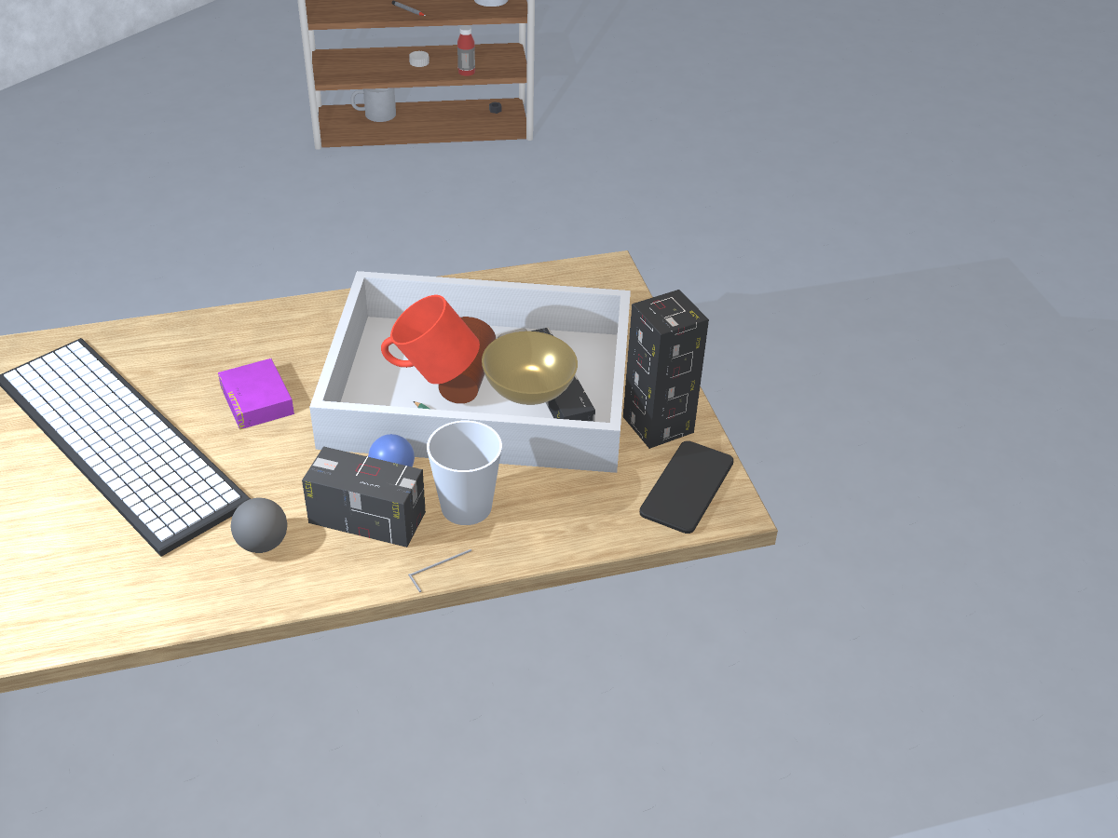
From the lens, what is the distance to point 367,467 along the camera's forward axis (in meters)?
1.551

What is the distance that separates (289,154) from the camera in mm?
3380

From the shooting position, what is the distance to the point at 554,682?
214.3 centimetres

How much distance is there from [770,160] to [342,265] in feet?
3.949

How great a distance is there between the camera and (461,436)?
5.199 feet

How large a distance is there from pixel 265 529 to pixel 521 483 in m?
0.333

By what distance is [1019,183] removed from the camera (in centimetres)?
336.3

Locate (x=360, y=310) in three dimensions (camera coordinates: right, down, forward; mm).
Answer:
(-287, -157, 1833)

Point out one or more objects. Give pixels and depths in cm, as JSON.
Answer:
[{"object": "box", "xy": [364, 496], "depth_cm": 152.0}, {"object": "phone", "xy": [687, 487], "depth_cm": 163.8}]

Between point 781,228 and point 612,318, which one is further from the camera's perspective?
point 781,228

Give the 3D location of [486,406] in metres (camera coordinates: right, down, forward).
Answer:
(-0.099, -0.017, 1.751)

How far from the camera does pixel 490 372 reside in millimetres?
1707

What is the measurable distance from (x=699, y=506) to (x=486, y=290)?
1.539 feet

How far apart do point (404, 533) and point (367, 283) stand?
46.6 cm

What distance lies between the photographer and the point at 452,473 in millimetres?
1512

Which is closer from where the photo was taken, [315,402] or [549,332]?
[315,402]

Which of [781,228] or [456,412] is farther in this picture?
[781,228]

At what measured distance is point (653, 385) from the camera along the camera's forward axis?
1.631m
